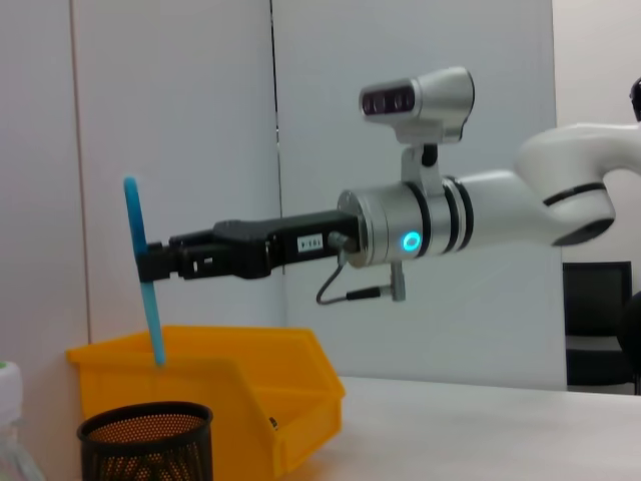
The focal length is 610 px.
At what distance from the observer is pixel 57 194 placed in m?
0.555

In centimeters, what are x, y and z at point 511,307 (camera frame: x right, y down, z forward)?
(26.5, 8.6, 82.1)

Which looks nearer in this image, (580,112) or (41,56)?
(41,56)

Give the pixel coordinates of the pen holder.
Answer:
[145, 441]

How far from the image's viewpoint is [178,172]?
716mm

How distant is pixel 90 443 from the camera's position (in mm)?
358

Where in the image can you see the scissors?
(145, 291)

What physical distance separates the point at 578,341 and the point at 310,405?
6.832ft

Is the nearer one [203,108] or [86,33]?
[86,33]

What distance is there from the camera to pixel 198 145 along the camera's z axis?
2.471 ft

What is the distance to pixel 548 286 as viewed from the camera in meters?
0.800

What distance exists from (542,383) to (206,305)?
17.70 inches

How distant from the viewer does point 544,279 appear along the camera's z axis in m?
0.801

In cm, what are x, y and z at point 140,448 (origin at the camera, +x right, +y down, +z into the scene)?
(-9.9, 11.7, 35.1)

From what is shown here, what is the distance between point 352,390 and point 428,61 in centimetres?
46.5

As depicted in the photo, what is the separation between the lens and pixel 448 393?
0.807 metres

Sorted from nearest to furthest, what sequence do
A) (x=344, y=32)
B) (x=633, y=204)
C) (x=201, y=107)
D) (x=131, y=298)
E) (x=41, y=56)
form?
(x=41, y=56) < (x=131, y=298) < (x=201, y=107) < (x=344, y=32) < (x=633, y=204)

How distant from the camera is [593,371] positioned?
2.080 meters

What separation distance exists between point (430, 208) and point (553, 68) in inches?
16.29
